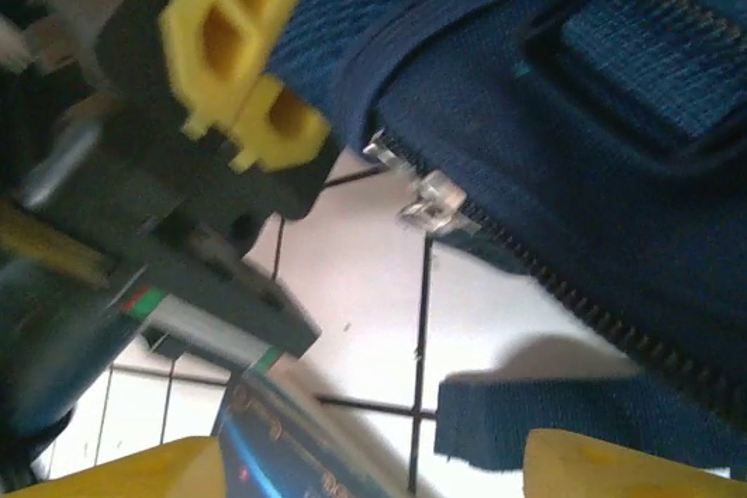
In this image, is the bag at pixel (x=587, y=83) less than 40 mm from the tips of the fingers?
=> No
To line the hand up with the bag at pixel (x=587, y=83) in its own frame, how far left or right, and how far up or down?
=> Right by 30 mm; up by 60 mm
